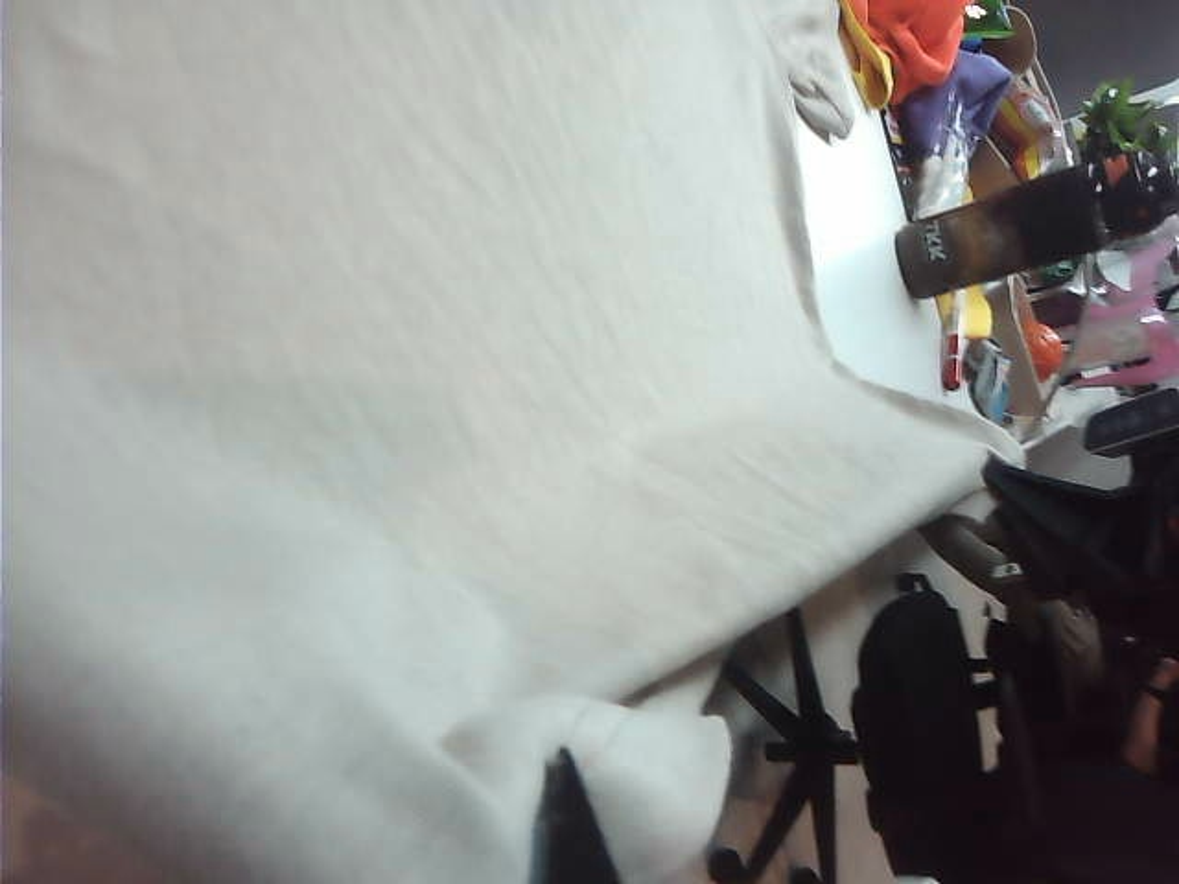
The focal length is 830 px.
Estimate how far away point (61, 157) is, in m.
0.169
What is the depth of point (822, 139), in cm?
61.9
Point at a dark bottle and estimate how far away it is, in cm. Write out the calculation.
Pixel: (1015, 232)
Edge pixels: (1025, 183), (1052, 264)
Span in the image = √((1052 - 1025)² + (264 - 183)²) = 85 px
True span ≈ 6.8 cm
Depth = focal length × true span / span in the image = 830 × 6.8 / 85 = 66.4 cm
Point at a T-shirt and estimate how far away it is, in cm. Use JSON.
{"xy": [371, 371], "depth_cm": 22.2}
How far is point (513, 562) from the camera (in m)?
0.244
